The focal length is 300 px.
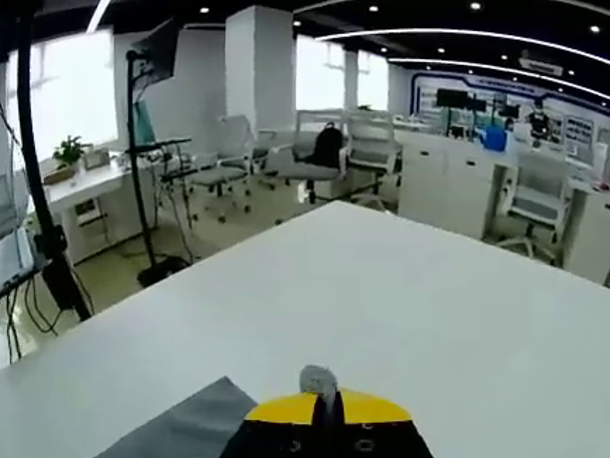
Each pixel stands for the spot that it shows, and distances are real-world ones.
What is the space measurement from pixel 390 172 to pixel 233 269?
212.0 cm

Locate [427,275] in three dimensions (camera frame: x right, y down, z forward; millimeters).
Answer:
(237, 87, 538)

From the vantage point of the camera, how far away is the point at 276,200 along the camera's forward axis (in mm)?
3185

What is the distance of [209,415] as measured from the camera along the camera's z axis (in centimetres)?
28.1

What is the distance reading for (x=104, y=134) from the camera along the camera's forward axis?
337.4 centimetres

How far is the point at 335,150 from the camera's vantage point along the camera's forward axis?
2.421m

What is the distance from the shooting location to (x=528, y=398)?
25.7cm

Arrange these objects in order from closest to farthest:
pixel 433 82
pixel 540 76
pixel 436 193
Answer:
pixel 436 193 < pixel 540 76 < pixel 433 82

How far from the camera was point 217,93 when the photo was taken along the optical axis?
14.450ft

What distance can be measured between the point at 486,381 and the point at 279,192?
10.602ft

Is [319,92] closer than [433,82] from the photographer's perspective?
Yes

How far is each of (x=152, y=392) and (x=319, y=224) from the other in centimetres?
56.5

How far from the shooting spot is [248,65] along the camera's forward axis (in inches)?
144.21

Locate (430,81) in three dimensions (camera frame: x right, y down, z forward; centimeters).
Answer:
(290.3, -360.9, 605.7)

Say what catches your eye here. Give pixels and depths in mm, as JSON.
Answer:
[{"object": "tabletop", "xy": [419, 312], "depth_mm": 443}]

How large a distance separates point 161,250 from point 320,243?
2008mm

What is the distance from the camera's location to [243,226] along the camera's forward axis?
2566mm

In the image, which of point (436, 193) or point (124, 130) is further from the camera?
point (124, 130)
